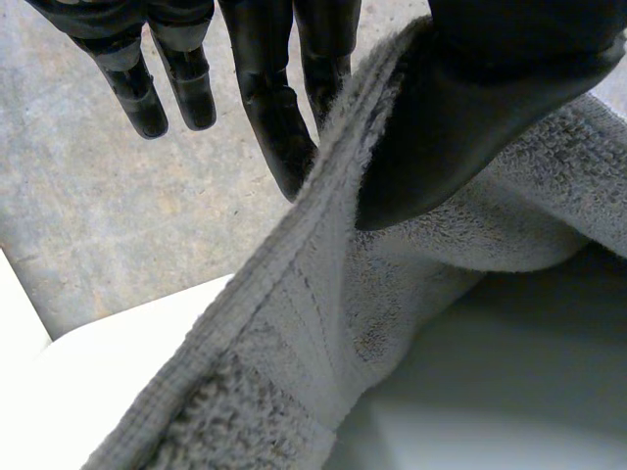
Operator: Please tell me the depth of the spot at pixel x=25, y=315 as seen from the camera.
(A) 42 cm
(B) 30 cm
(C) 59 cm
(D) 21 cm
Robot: C
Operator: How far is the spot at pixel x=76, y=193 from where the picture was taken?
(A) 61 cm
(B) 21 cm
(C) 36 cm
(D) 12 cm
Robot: A
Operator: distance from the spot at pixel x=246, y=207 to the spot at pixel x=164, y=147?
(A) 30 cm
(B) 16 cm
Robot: B
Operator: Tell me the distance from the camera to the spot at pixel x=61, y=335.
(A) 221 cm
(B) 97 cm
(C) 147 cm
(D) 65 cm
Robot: D
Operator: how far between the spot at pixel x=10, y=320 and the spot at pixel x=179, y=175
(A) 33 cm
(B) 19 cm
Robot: A
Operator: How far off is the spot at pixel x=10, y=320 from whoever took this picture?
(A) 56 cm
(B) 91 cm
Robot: A
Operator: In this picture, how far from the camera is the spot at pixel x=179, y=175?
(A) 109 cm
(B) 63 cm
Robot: B
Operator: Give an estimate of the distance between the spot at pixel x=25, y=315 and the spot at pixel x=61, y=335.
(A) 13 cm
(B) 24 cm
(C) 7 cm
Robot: C
